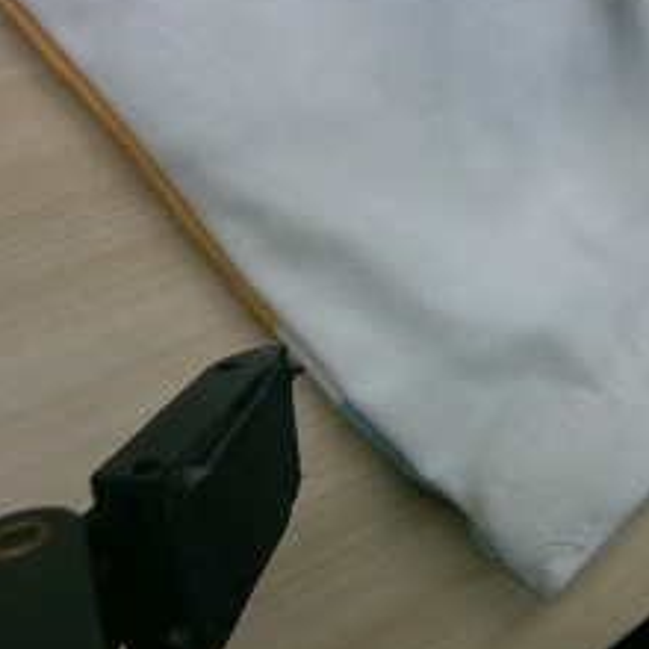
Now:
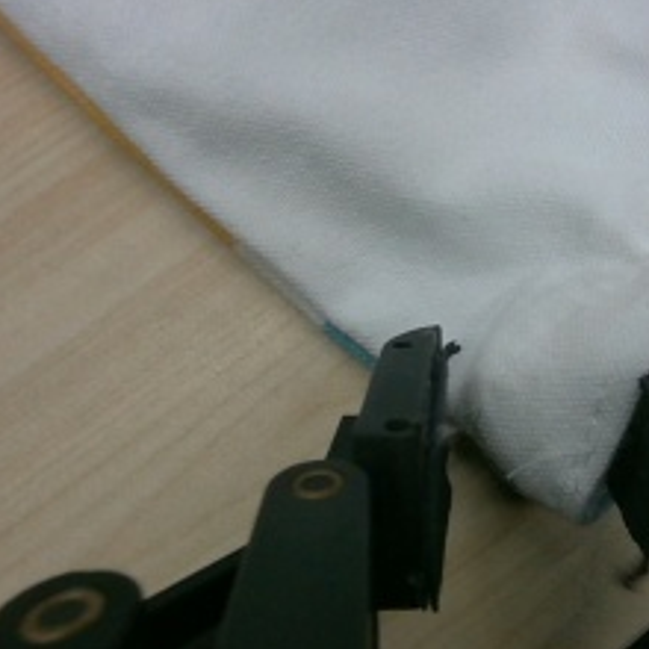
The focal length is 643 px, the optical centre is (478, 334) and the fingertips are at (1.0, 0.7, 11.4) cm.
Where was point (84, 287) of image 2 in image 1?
[104, 342]
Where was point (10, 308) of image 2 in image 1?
[29, 349]
